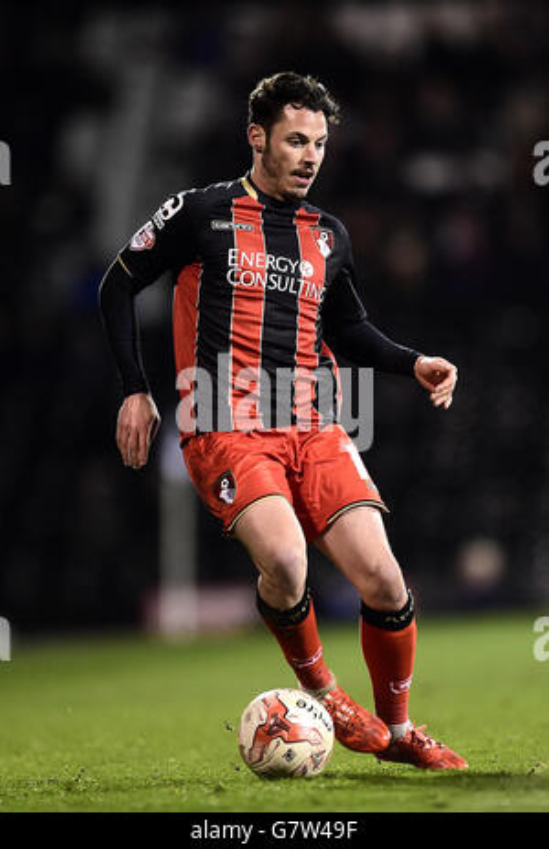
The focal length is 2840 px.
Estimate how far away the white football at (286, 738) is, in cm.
931.2
